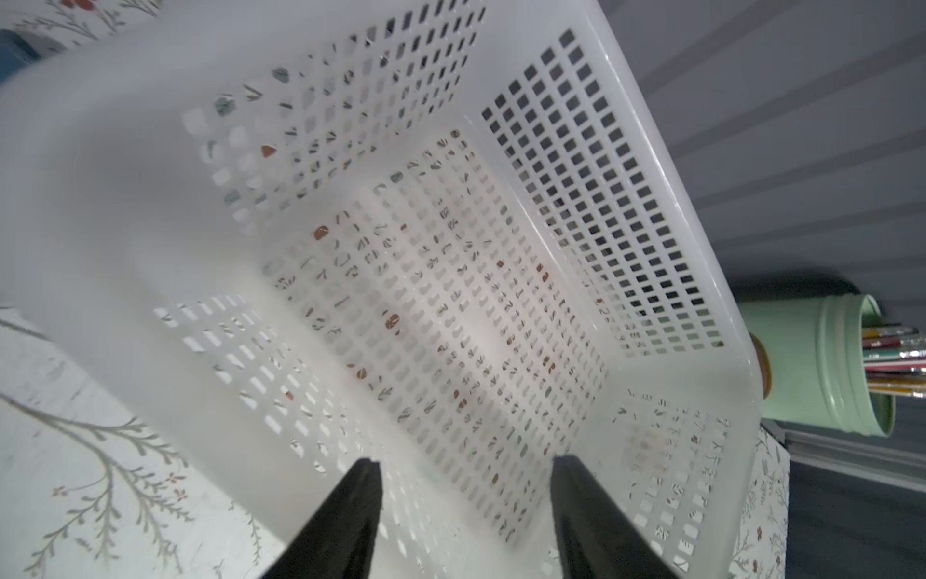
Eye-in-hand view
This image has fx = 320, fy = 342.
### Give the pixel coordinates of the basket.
[652, 150]

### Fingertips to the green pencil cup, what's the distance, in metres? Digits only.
0.306

